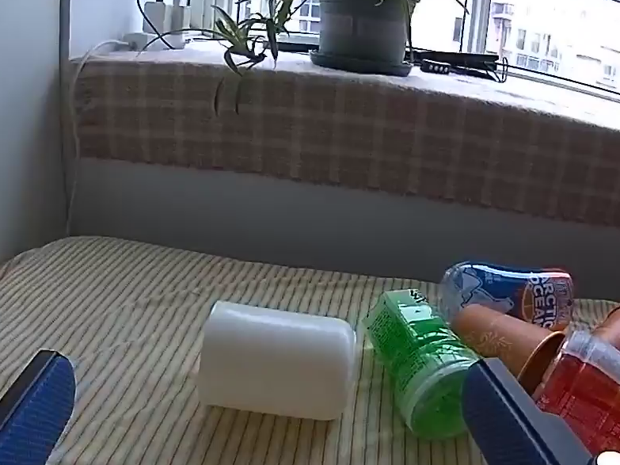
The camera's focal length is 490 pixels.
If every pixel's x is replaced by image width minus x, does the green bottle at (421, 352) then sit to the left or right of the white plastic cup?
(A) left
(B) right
(A) left

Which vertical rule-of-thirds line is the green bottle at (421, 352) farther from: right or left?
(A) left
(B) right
(A) left

